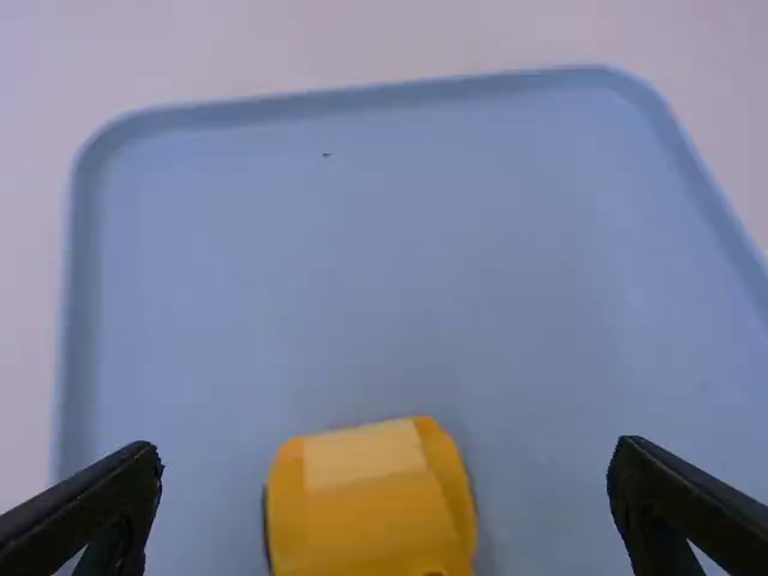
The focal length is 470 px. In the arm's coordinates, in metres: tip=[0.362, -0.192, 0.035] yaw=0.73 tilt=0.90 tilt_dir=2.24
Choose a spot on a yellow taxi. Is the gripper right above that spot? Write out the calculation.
Yellow taxi: pixel (373, 516)
Spot straight below the gripper: (380, 480)
Gap right in the picture ≈ -0.002 m
Gap up in the picture ≈ -0.009 m
Picture right, in the arm's axes = (cos(yaw), sin(yaw)) = (cos(0.73), sin(0.73)) = (0.745, 0.667)
Picture up, in the arm's axes = (-sin(yaw), cos(yaw)) = (-0.667, 0.745)
Move = gap right · picture right + gap up · picture up = -0.002 · (0.745, 0.667) + (-0.009) · (-0.667, 0.745) = (0.005, -0.008) m
Target = tip + move = (0.362, -0.192) + (0.005, -0.008) = (0.367, -0.200) m
Distance to move = √(0.005² + (-0.008)²) = 0.009 m
Lined up (within 0.02 m)? 0.009 < 0.02, so yes
